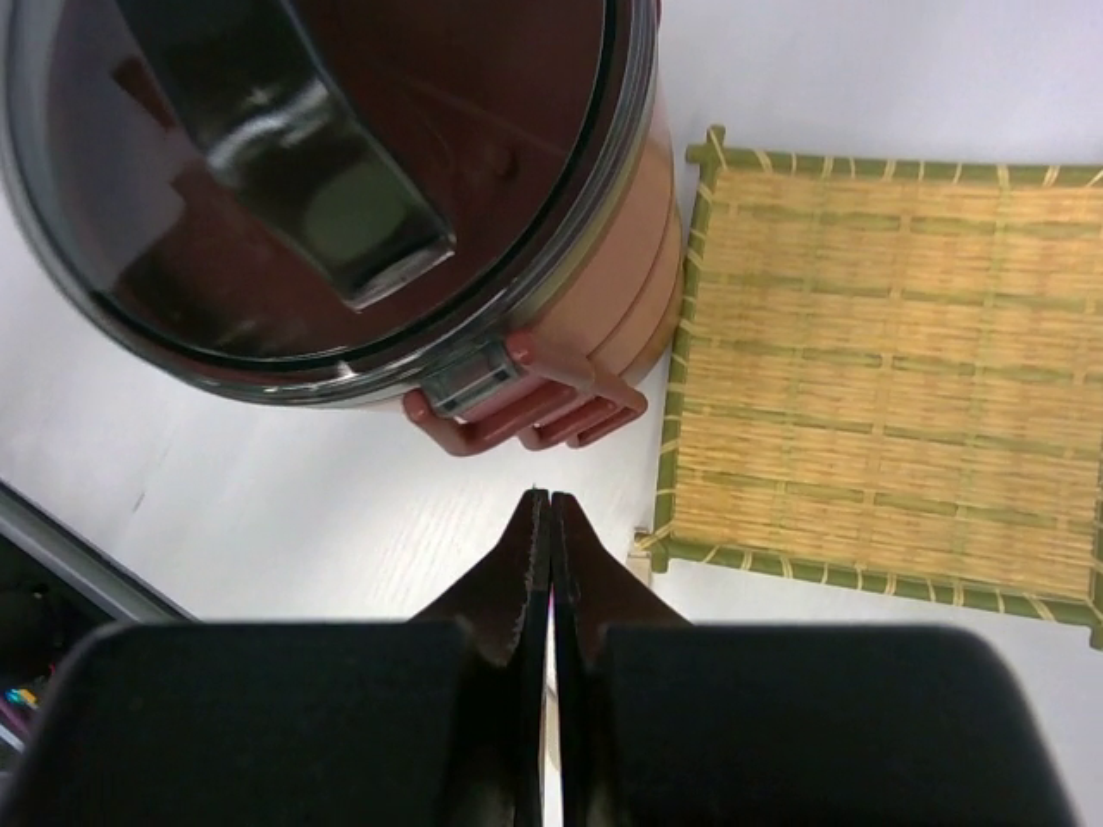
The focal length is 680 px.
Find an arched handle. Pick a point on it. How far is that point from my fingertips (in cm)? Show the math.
Where the fingertips would meet: at (550, 509), depth ≈ 14.9 cm
Arched handle: at (243, 78), depth ≈ 9.8 cm
Forward = object depth - fingertip depth = 9.8 - 14.9 = -5.1 cm
Right of the fingertips ≈ -4.4 cm
Down from the fingertips ≈ -7.0 cm
Total distance = √(forward² + right² + down²) = √((-5.1)² + (-4.4)² + (-7.0)²) = 9.7 cm
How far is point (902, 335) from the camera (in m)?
0.33
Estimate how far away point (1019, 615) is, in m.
0.31
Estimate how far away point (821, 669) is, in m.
0.03
